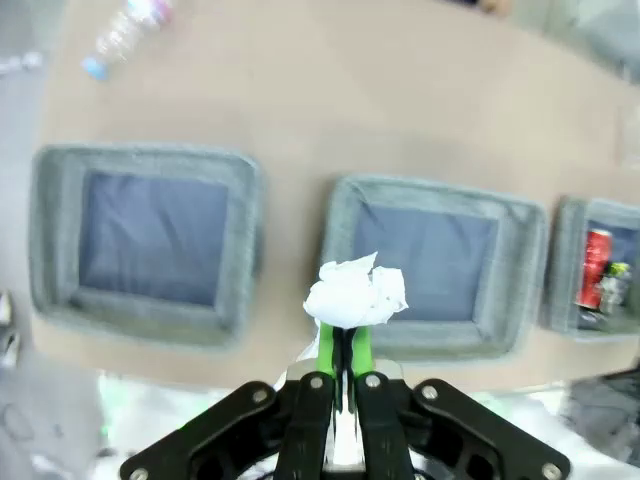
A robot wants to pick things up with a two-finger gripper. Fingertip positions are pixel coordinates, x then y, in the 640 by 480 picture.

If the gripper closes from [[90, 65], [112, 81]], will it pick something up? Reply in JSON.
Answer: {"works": true}

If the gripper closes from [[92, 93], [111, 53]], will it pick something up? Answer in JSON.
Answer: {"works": true}

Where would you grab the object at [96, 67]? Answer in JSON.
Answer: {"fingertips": [[93, 84], [110, 61]]}

